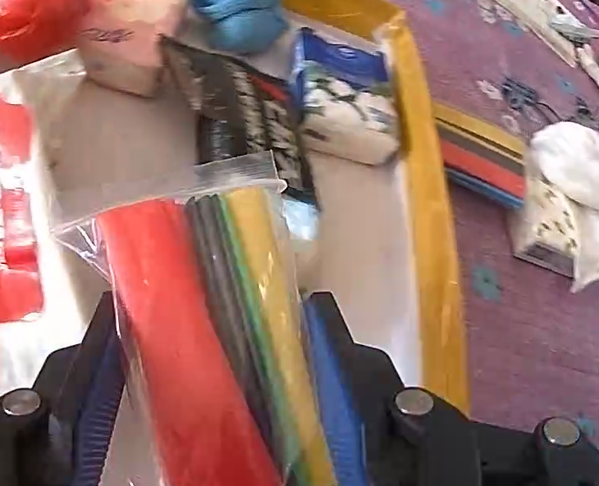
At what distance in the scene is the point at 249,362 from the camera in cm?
11.8

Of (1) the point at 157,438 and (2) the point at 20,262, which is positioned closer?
(1) the point at 157,438

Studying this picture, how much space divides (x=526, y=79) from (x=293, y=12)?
257 mm

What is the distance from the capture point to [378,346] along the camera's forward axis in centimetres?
21.6

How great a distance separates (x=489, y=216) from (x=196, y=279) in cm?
23.1

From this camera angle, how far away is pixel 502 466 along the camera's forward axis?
73 mm

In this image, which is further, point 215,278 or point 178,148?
point 178,148

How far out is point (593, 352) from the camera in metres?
0.291

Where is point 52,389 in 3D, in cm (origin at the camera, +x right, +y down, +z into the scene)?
(-4.1, 2.6, 7.6)

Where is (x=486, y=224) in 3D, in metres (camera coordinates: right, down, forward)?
(0.115, -0.008, 0.295)

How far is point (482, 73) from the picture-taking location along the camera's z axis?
0.389 m

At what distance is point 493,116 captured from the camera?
1.173 feet

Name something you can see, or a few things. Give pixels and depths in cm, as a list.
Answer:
- yellow tray (435, 197): 22.5 cm

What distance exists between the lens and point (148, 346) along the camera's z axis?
11.2 cm

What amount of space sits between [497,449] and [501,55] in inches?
17.25

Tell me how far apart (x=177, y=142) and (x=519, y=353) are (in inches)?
8.36

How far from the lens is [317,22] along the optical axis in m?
0.304

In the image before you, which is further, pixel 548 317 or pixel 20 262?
pixel 548 317
